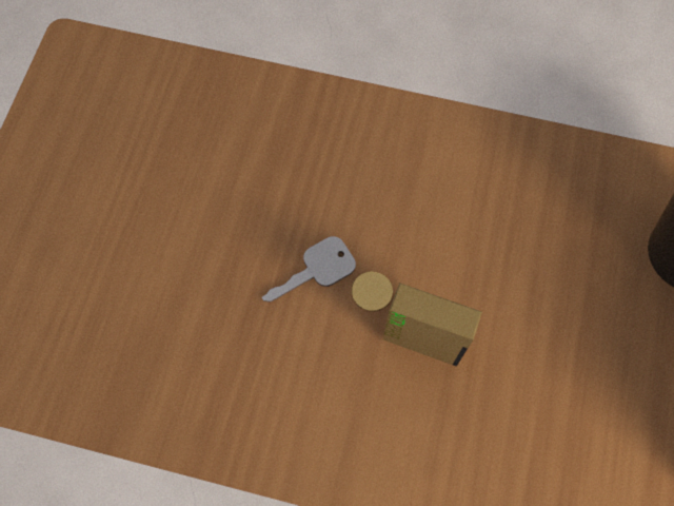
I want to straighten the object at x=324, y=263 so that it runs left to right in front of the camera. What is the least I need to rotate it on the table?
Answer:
31 degrees
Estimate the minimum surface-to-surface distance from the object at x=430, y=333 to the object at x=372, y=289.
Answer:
0.6 centimetres
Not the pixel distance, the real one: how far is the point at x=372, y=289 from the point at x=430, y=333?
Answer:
6.0 centimetres
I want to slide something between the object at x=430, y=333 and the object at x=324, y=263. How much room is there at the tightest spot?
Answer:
3.3 centimetres
